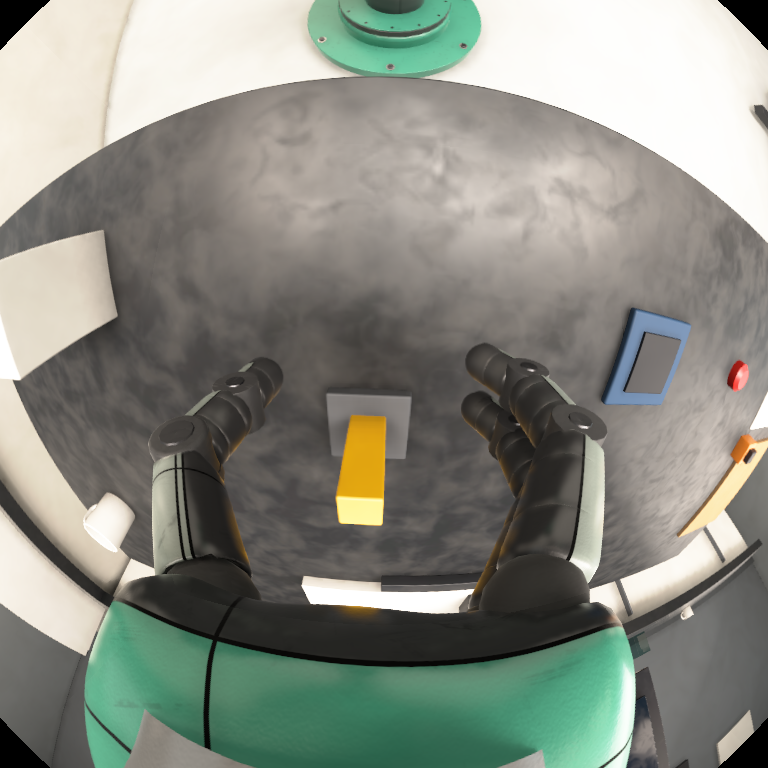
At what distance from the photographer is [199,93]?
1.866 feet

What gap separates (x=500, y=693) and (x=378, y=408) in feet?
0.767

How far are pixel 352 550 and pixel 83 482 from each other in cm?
56.6

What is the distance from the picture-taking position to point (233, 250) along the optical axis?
0.197 metres

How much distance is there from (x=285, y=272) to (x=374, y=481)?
16.0 cm

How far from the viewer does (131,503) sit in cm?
38.8

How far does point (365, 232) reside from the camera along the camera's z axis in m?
0.193

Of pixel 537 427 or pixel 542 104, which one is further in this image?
pixel 542 104

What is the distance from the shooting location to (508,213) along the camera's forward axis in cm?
18.1

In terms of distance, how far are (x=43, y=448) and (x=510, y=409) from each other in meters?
1.351

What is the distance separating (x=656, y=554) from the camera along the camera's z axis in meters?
0.503

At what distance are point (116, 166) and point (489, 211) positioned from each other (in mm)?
322

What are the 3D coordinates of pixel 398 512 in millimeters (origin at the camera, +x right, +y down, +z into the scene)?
(17, 152, 340)

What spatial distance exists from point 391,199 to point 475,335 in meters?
0.119

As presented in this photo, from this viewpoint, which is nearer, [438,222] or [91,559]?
[438,222]

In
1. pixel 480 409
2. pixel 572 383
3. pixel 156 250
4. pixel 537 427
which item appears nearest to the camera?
pixel 537 427

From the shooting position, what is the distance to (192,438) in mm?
74

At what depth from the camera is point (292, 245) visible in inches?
7.76

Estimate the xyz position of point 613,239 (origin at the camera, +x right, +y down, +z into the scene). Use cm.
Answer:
(18.6, -11.7, 18.0)

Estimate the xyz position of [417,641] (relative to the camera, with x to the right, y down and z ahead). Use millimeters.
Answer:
(4, 29, 26)

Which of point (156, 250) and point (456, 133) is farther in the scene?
point (156, 250)

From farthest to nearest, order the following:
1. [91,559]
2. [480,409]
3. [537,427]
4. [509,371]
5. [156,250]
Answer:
[91,559] → [156,250] → [480,409] → [509,371] → [537,427]

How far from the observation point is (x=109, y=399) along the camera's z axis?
0.894 ft
